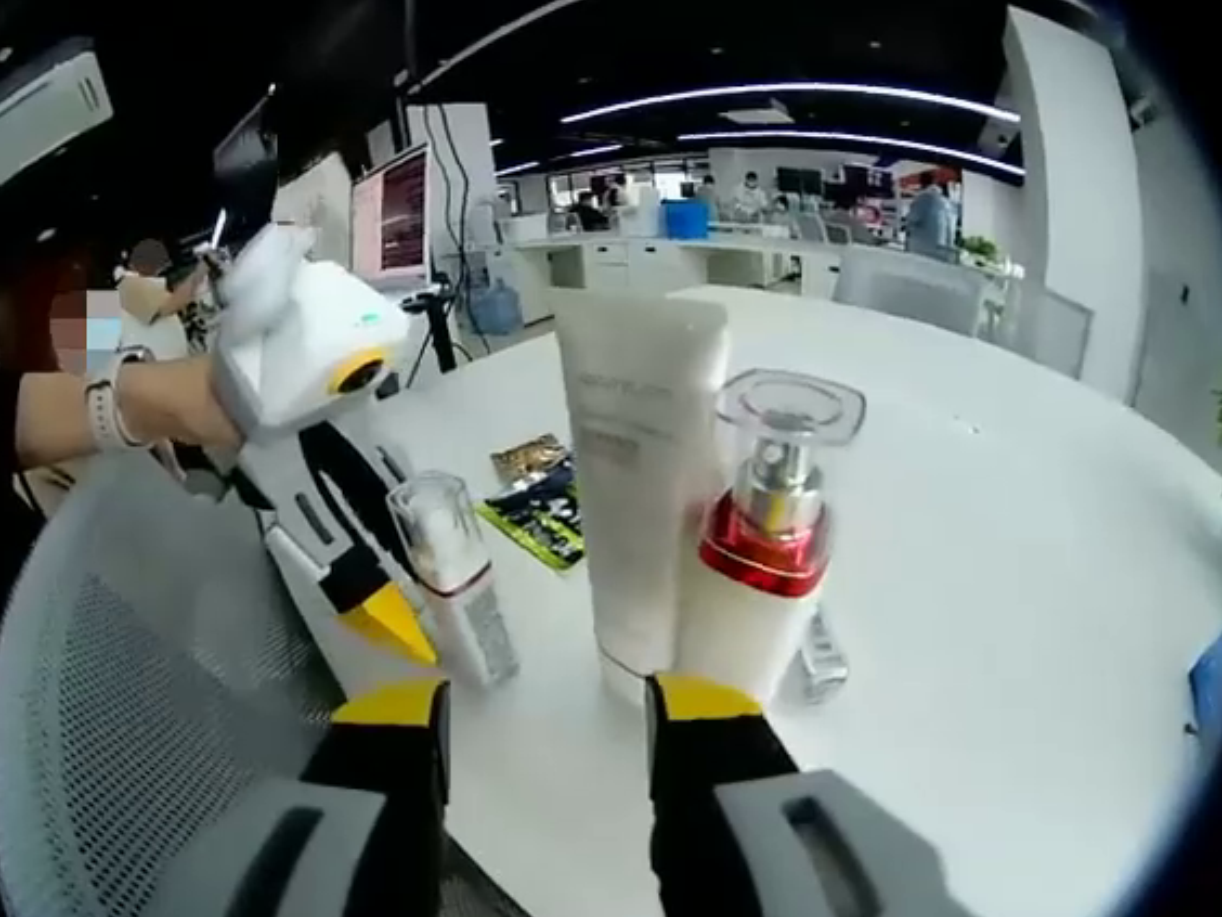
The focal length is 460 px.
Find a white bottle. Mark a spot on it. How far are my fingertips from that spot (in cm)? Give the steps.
Where the fingertips would meet: at (589, 662), depth ≈ 12.8 cm
White bottle: at (436, 521), depth ≈ 16.7 cm
Forward = object depth - fingertip depth = 16.7 - 12.8 = 3.9 cm
Right of the fingertips ≈ -5.4 cm
Down from the fingertips ≈ -3.8 cm
Total distance = sqrt(forward^2 + right^2 + down^2) = sqrt(3.9^2 + (-5.4)^2 + (-3.8)^2) = 7.7 cm
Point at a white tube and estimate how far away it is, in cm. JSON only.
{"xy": [644, 358], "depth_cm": 12.1}
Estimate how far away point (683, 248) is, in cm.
241.9
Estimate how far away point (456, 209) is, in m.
3.594
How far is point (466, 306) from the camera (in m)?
3.546
